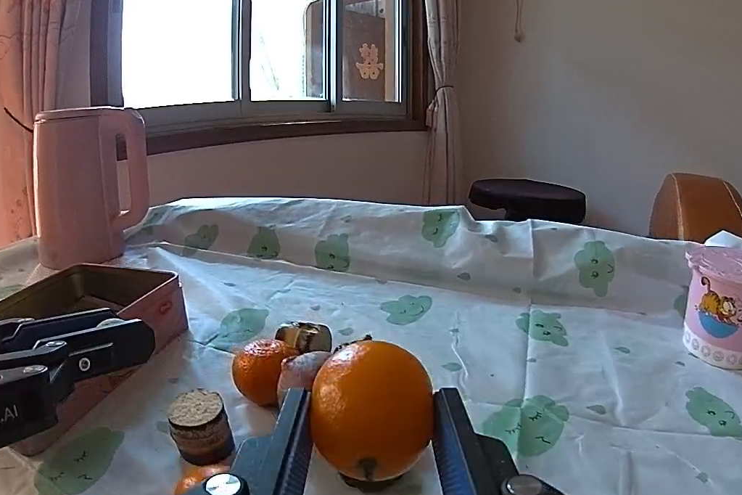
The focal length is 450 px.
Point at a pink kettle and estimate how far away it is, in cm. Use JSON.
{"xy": [83, 222], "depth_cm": 50.2}
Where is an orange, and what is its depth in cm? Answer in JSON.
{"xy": [373, 389], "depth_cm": 11.1}
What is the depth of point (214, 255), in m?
0.520
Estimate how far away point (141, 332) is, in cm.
17.7
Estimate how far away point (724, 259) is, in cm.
29.9
